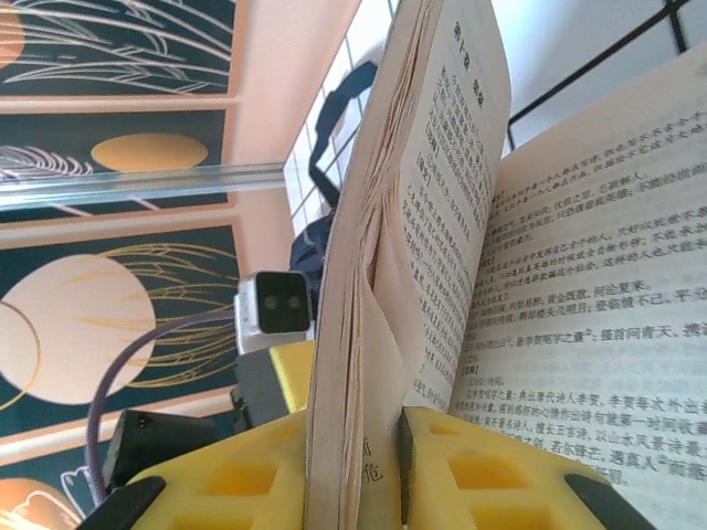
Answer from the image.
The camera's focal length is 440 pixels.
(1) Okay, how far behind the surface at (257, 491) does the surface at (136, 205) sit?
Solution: 73.9 cm.
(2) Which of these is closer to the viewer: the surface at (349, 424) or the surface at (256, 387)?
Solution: The surface at (349, 424).
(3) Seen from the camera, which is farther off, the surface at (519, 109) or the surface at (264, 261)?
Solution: The surface at (264, 261).
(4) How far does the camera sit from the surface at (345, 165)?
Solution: 52.3 cm.
